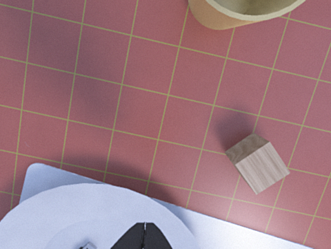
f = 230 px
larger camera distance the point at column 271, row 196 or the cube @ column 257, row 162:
the point at column 271, row 196
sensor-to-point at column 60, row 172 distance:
24.7 cm
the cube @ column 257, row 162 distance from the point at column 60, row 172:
20.5 cm
